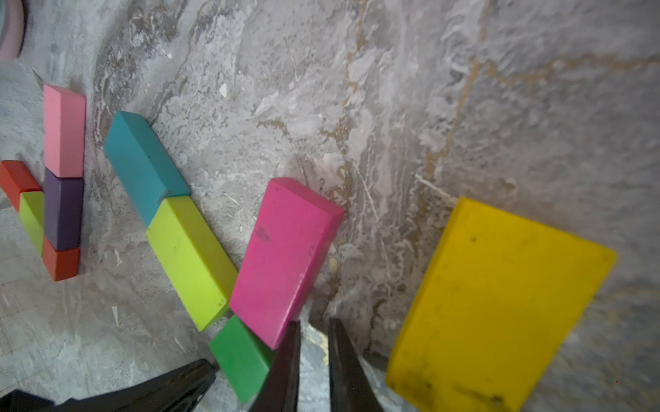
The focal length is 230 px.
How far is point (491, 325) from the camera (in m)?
0.061
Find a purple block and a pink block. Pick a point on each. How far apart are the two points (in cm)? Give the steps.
Purple block: at (63, 208), depth ≈ 18.8 cm
Pink block: at (64, 130), depth ≈ 17.2 cm
Gap in the image plane ≈ 5.8 cm
Depth gap = 18.8 - 17.2 = 1.6 cm
Straight-line distance = √(gap in the image plane² + depth gap²) = √(5.8² + 1.6²) = 6.0 cm
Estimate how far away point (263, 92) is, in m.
0.103
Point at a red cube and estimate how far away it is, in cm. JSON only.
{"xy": [61, 262], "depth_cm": 20.2}
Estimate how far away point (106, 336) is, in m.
0.202
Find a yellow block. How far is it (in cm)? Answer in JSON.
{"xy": [493, 306], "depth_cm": 6.0}
